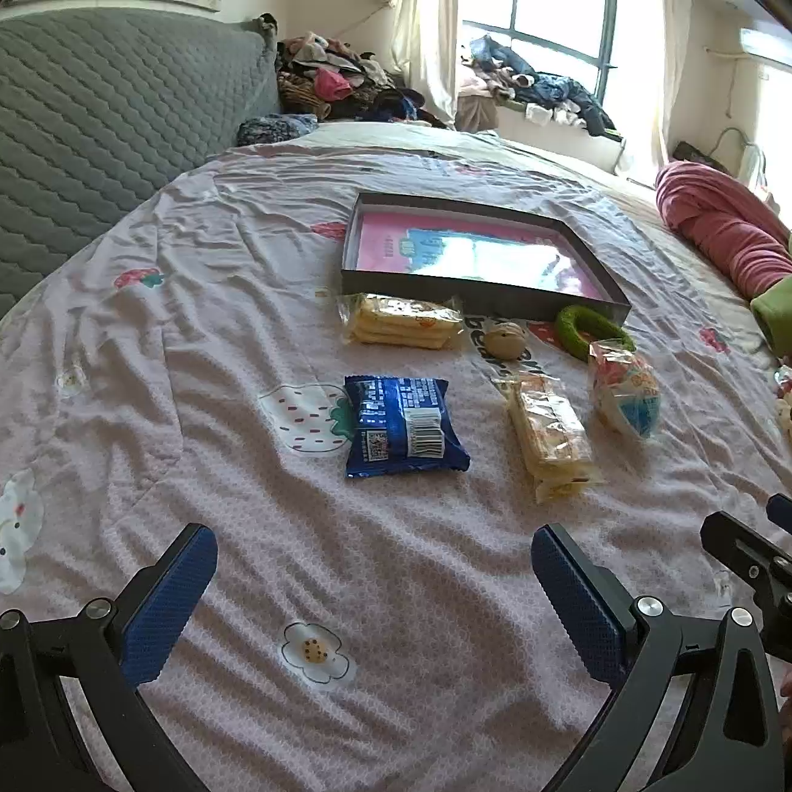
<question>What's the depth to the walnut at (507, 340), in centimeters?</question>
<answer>Roughly 29 cm from the viewpoint.</answer>
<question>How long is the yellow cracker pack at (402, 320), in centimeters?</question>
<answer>Maybe 9 cm.</answer>
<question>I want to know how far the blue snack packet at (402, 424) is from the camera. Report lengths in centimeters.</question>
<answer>22 cm.</answer>
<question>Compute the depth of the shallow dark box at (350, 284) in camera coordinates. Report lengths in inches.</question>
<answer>I'd say 13 in.</answer>
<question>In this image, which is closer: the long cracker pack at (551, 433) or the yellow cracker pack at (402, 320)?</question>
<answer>The long cracker pack is closer.</answer>
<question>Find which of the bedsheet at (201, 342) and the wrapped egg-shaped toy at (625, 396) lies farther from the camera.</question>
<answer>The bedsheet is further.</answer>
